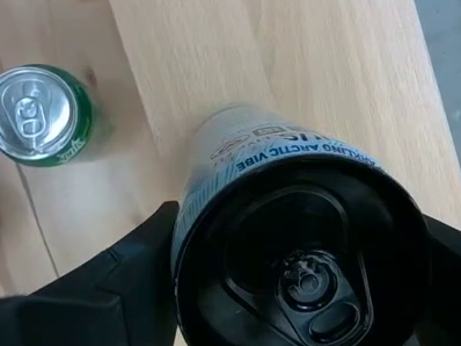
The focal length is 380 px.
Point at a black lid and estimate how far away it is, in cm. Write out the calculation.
Position in the image: (302, 267)
Endpoints: (178, 262), (429, 262)
Size in the image = 429 − 178 = 251 px
True size ≈ 5.4 cm
Distance = focal length × true size / size in the image = 380 × 5.4 / 251 = 8.2 cm
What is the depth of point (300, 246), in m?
0.078
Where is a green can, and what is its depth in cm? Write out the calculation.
Position in the image: (39, 113)
Endpoints: (39, 65), (39, 165)
Size in the image = 165 − 65 = 100 px
True size ≈ 6.1 cm
Distance = focal length × true size / size in the image = 380 × 6.1 / 100 = 23.2 cm
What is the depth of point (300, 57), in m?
0.243
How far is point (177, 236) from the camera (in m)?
0.081
